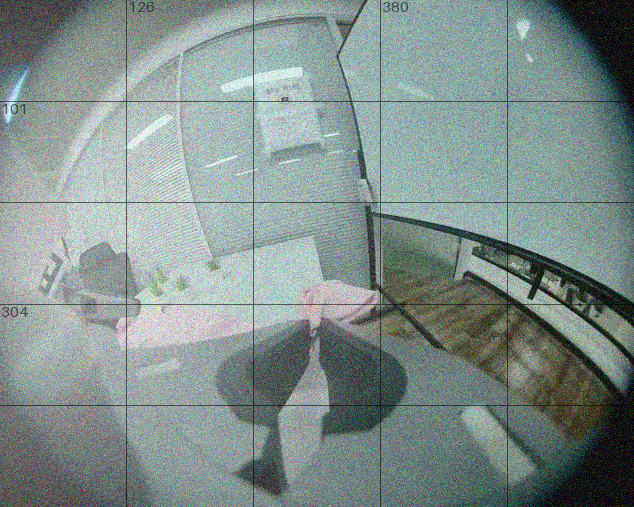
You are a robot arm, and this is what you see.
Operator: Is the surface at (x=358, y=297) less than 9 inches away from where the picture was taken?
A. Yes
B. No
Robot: A
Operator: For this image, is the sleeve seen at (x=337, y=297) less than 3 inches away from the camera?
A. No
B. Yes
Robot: A
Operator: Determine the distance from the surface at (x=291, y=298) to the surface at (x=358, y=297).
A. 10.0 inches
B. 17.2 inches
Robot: A
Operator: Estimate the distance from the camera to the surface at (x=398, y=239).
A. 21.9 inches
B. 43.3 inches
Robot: B
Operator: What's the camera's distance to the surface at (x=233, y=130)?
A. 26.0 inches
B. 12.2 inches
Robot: A
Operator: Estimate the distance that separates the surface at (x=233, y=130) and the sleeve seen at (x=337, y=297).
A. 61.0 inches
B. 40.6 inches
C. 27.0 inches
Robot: B
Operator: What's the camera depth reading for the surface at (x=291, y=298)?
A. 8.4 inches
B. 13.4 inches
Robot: B
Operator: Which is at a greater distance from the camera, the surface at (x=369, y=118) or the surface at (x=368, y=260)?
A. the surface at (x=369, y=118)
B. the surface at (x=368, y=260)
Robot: B
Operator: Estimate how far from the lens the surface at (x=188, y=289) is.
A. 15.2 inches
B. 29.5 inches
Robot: A
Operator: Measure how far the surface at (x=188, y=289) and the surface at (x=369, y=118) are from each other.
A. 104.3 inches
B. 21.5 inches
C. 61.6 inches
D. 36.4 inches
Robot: D
